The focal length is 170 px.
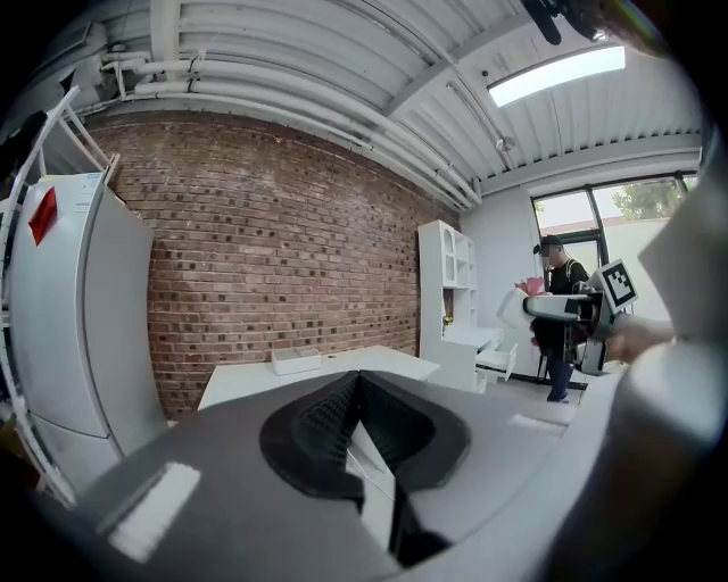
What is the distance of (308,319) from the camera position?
1132 mm

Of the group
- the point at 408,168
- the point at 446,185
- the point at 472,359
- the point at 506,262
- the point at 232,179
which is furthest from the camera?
the point at 506,262

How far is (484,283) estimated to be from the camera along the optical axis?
7.608 feet

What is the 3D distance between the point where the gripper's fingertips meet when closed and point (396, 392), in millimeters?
34

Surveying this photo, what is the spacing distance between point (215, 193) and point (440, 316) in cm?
200.8

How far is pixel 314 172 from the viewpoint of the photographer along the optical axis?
1194 mm

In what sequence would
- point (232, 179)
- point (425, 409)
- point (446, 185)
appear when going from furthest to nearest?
point (446, 185) > point (232, 179) > point (425, 409)

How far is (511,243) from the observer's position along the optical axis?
1996 mm

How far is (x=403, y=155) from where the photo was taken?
1.446 metres

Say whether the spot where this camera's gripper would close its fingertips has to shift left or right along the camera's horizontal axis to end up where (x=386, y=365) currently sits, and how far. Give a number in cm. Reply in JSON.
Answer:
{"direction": "right", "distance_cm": 15.3}

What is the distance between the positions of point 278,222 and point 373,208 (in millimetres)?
879

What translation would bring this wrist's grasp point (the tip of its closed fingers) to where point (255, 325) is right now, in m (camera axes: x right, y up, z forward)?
(-0.644, -0.175, 0.826)

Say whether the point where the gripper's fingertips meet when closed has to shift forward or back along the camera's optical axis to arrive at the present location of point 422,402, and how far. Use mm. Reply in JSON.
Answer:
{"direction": "back", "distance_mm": 44}

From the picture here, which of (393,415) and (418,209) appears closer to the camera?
(393,415)

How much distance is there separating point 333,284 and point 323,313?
0.221m

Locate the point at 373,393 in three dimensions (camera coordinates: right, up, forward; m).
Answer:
(0.008, -0.062, 0.091)

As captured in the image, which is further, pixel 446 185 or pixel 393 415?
pixel 446 185

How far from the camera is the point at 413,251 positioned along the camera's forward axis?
179.8 centimetres

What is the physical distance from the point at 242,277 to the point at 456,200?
285.6 cm

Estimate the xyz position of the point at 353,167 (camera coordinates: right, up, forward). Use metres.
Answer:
(-0.066, 1.133, 1.415)

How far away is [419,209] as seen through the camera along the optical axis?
1935mm

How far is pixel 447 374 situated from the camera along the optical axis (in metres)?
1.394

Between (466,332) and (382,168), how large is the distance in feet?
6.579

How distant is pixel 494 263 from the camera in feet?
7.222

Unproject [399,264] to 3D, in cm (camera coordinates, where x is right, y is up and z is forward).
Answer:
(39.1, 23.8, 166.3)

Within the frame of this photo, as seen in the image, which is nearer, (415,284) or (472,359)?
(472,359)

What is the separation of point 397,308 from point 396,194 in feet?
4.002
